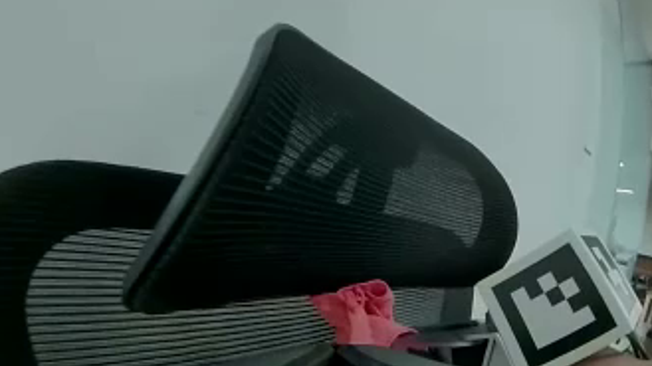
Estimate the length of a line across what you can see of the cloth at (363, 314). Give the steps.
True size ≈ 5.8 cm
Endpoints: (333, 331), (393, 299)
Apparent size = √((393 - 333)² + (331 - 299)²) = 68 px
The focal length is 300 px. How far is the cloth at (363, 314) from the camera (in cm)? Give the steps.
Depth = focal length × true size / apparent size = 300 × 5.8 / 68 = 25.6 cm
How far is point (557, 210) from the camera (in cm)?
92.0
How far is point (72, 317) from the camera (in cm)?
12.7
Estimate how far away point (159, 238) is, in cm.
9.5
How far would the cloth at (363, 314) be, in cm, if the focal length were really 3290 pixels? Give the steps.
Depth = focal length × true size / apparent size = 3290 × 5.8 / 68 = 280.6 cm
